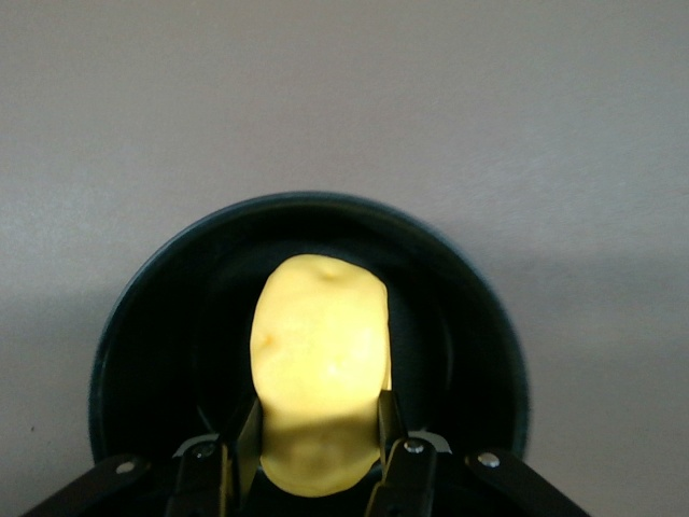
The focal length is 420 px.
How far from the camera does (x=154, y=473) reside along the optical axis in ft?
0.360

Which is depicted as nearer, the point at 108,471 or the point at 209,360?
the point at 108,471

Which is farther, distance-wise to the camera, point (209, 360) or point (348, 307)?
point (209, 360)

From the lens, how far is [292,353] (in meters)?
0.146

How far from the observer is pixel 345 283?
164 mm

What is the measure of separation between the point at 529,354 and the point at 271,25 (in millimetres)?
243

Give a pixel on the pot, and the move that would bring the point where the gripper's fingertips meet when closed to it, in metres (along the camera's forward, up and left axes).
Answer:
[141, 345], offset (0.011, 0.024, 0.076)

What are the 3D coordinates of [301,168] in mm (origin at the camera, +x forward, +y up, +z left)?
(239, 53, 26)

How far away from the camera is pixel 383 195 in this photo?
0.788 ft

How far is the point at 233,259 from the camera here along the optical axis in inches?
8.15

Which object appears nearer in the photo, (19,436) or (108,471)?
(108,471)

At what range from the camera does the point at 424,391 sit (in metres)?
0.230

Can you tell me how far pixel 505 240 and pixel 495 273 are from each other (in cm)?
2.0

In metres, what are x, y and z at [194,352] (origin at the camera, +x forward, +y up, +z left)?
(0.218, -0.049, 0.080)

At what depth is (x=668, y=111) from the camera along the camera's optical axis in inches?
9.55

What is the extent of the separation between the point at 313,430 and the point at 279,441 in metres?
0.013

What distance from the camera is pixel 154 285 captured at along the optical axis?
17.2 centimetres

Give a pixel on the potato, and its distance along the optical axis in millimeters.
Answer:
(320, 355), 147 millimeters

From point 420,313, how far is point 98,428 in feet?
0.510
